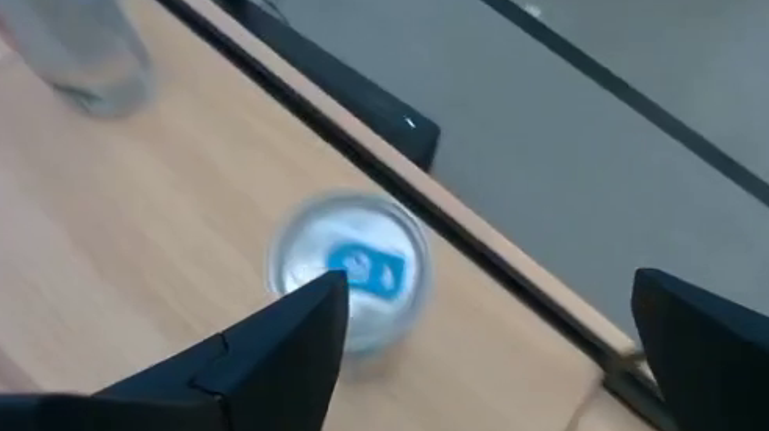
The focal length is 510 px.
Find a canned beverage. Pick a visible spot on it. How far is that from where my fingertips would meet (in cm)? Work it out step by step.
Where the fingertips would meet: at (498, 287), depth: about 10.9 cm
Canned beverage: at (354, 235), depth: about 17.1 cm
Ahead = object depth - fingertip depth = 17.1 - 10.9 = 6.2 cm
Right of the fingertips: about -4.2 cm
Down from the fingertips: about -0.7 cm
Total distance = sqrt(ahead^2 + right^2 + down^2) = sqrt(6.2^2 + (-4.2)^2 + (-0.7)^2) = 7.5 cm
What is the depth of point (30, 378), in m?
0.25
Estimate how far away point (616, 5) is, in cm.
167.5
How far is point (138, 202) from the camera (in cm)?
29.4
